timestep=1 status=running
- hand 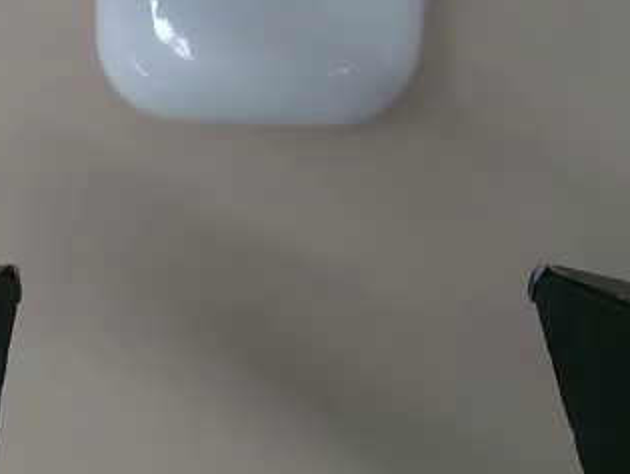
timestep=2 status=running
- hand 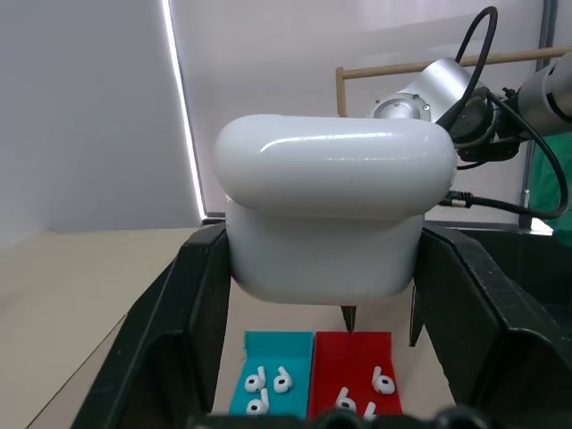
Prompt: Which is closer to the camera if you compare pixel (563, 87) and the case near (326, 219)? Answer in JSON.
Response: {"result": "case near (326, 219)"}

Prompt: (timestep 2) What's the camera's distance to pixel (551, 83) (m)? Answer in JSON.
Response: {"result_m": 0.281}

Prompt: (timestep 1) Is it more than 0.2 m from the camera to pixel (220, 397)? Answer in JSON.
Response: {"result": false}

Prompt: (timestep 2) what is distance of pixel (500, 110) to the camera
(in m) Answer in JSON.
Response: {"result_m": 0.318}

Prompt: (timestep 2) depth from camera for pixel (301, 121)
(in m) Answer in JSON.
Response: {"result_m": 0.076}

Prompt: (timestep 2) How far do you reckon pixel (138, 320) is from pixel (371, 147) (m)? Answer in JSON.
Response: {"result_m": 0.055}

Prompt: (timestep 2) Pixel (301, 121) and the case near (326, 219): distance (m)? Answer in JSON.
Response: {"result_m": 0.023}

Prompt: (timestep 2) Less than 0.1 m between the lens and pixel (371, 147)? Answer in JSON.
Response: {"result": true}

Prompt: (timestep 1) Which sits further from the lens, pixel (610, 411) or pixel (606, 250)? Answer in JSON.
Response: {"result": "pixel (606, 250)"}

